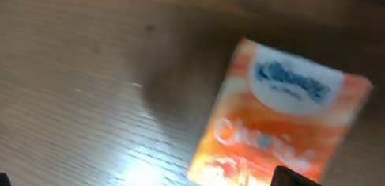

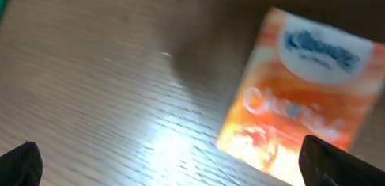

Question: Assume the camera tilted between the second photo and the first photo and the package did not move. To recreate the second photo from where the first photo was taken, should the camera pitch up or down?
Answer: Down.

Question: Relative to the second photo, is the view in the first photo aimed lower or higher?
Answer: Higher.

